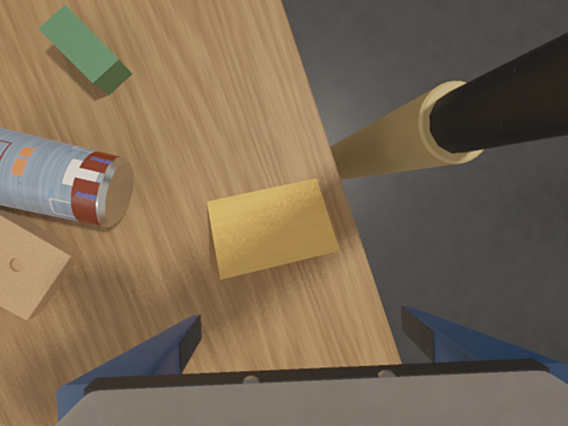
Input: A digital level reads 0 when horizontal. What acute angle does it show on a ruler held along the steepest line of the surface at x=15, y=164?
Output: Roughly 12°.
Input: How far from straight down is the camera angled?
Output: Roughly 8°.
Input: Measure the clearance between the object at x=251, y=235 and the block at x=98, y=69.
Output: Roughly 14.2 centimetres.
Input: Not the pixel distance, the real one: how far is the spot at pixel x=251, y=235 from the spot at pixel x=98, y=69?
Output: Roughly 20.5 centimetres.
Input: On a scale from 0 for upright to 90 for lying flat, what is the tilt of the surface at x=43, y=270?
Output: Roughly 90°.
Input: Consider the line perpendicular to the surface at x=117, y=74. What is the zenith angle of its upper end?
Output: Roughly 90°.
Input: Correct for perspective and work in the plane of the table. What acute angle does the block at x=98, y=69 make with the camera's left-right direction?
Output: Roughly 46°.
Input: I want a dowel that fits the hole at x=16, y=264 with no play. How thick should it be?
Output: Roughly 1.3 centimetres.
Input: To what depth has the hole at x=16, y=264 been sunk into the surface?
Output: Roughly 0.4 centimetres.
